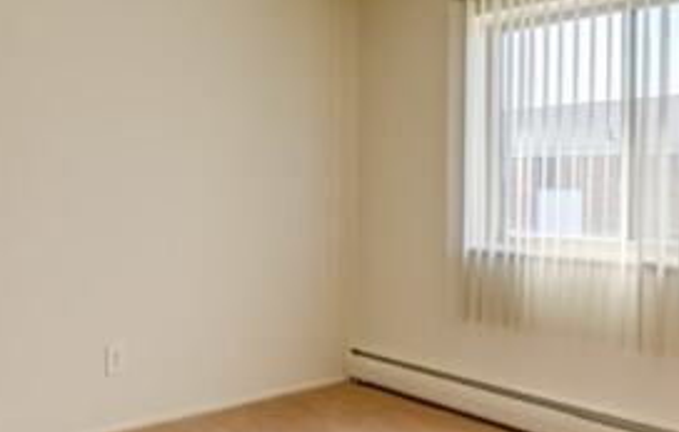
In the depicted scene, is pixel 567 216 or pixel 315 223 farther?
pixel 315 223

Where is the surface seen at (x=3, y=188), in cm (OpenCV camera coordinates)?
(-130, -11, 299)

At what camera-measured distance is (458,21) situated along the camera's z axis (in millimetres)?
3627

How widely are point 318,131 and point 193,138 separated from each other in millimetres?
769

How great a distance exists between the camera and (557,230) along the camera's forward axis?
3232 millimetres

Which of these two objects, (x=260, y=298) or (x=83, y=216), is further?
(x=260, y=298)

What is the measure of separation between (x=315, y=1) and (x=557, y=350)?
7.10ft

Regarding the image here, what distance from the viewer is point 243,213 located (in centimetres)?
379

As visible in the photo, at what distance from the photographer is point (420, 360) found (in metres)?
3.90

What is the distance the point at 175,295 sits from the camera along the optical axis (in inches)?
140

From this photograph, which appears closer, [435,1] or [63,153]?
[63,153]

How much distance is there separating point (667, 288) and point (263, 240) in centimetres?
192

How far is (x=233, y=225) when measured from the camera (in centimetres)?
375

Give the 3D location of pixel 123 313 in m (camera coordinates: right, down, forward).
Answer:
(-0.94, 0.42, 3.37)

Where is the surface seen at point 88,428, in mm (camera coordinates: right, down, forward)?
(-1056, 892, 3274)

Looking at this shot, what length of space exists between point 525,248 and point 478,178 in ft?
1.37

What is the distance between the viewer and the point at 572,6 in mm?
3139

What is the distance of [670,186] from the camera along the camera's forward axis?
111 inches

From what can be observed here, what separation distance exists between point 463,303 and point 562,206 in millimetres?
737

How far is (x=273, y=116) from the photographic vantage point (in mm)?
3882

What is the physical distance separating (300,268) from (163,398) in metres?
0.97
